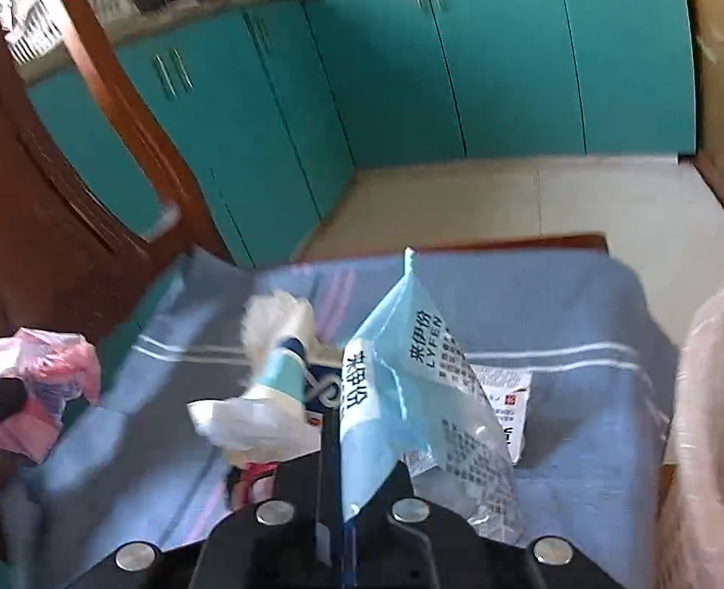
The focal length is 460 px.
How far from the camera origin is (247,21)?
41.43 inches

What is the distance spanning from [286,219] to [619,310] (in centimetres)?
108.0

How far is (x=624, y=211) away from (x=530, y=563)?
4.341 ft

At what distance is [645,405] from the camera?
0.730 feet

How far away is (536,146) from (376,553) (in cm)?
155.5

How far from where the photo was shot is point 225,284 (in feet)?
1.519

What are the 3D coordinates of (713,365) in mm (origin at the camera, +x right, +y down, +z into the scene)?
(182, 35, 181)

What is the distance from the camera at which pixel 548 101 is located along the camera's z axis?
1.291 meters

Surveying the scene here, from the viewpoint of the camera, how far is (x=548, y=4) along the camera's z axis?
42.83 inches

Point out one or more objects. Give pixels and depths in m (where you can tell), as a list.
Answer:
- white label packet (505, 403)
- light blue snack packet (401, 389)
- cloth (571, 307): 0.297 m
- white tissue wad (275, 322)

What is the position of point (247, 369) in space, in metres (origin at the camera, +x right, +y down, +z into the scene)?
(-0.093, 0.061, 0.361)

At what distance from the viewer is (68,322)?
1.043 feet

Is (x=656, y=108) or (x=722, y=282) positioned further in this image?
(x=656, y=108)

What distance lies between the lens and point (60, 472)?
0.997ft

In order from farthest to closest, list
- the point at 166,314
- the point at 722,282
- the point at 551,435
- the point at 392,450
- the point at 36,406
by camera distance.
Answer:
the point at 722,282 → the point at 166,314 → the point at 551,435 → the point at 36,406 → the point at 392,450

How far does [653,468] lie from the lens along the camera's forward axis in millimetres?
192

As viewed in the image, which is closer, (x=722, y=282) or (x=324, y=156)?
(x=722, y=282)

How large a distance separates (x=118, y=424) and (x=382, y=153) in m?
1.426
